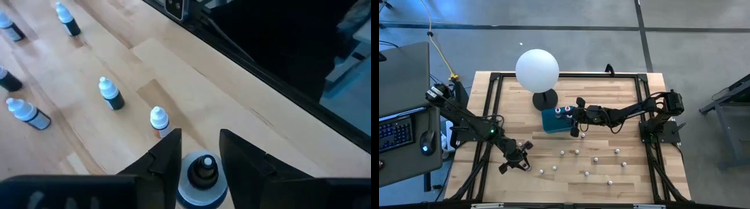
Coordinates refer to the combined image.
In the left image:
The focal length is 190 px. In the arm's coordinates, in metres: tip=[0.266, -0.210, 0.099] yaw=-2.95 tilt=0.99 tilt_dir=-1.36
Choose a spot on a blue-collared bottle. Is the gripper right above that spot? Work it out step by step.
Blue-collared bottle: pixel (201, 175)
Where the gripper would land: (199, 183)
Offset right in the image ≈ -0.003 m
Offset up in the image ≈ -0.021 m, ignoring height (the point only appears above the landing spot because of the viewpoint)
Image right, in the arm's axes = (cos(yaw), sin(yaw)) = (cos(-2.95), sin(-2.95)) = (-0.982, -0.190)
Image up, in the arm's axes = (-sin(yaw), cos(yaw)) = (0.190, -0.982)
Move = offset right × image right + offset up × image up = -0.003 × (-0.982, -0.190) + (-0.021) × (0.190, -0.982) = (-0.001, 0.021) m
Goal = tip + move = (0.266, -0.210) + (-0.001, 0.021) = (0.265, -0.189) m
Distance to move = √((-0.001)² + 0.021²) = 0.021 m
Lined up (within 0.02 m)? 0.021 ≥ 0.02, so no
